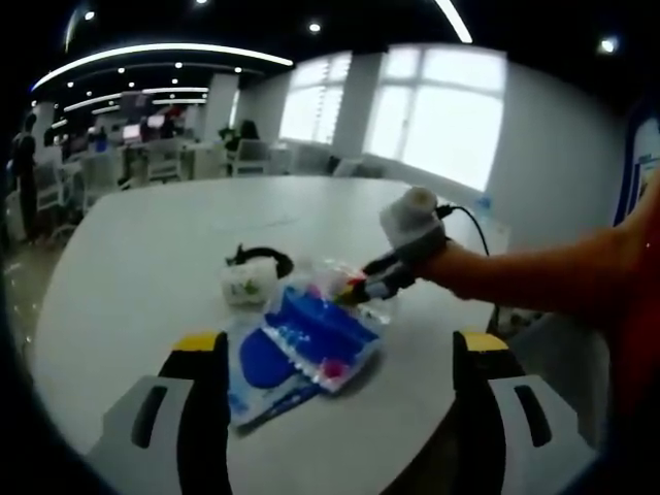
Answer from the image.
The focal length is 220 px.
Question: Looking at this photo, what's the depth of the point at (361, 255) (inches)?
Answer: Approximately 20.9in

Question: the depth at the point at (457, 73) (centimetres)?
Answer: Approximately 171.9cm

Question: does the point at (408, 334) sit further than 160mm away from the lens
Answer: Yes

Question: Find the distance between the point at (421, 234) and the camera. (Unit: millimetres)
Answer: Approximately 232mm

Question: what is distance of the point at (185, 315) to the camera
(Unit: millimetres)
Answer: Approximately 249mm

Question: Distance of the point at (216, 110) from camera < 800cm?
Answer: Yes

